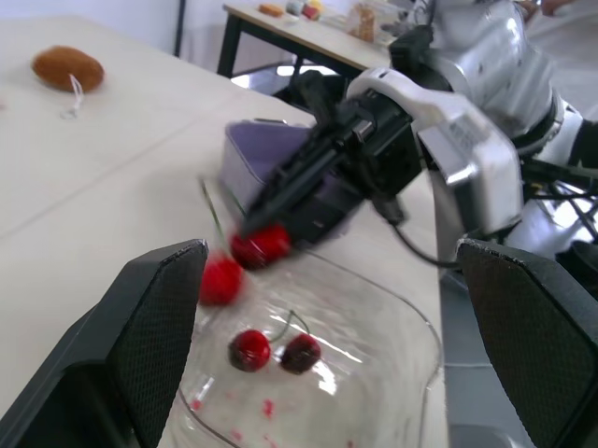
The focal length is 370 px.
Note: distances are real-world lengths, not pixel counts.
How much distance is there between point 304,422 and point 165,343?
218mm

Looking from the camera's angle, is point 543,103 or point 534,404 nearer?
point 534,404

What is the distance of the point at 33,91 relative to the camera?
1.540 feet

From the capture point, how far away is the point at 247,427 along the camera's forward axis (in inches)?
9.43

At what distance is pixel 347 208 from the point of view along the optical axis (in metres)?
0.216

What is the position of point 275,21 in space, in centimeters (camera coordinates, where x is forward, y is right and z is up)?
(123.4, -8.8, 68.7)

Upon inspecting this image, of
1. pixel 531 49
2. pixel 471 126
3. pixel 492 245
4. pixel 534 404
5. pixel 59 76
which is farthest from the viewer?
pixel 59 76

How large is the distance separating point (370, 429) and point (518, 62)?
27.5 cm

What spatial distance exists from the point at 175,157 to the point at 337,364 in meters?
0.312

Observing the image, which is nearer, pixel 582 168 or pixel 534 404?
pixel 534 404

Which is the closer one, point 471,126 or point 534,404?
point 534,404

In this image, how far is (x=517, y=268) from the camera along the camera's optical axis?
2.95 inches

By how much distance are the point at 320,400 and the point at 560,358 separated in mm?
238

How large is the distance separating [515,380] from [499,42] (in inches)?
8.70

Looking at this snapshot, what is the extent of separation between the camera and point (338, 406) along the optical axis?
27.4 centimetres

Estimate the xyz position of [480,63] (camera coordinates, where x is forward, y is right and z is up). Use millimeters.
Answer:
(219, 108, 97)

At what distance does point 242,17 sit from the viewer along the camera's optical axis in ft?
3.901

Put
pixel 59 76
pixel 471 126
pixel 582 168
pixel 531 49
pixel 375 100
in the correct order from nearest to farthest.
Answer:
pixel 471 126
pixel 375 100
pixel 531 49
pixel 582 168
pixel 59 76

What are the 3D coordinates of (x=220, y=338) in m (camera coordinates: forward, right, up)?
(0.281, -0.062, -0.087)

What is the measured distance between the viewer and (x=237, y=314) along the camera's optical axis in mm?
302

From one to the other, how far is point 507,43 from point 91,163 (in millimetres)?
398

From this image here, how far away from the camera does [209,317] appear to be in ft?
0.942

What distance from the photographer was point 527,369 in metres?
0.072
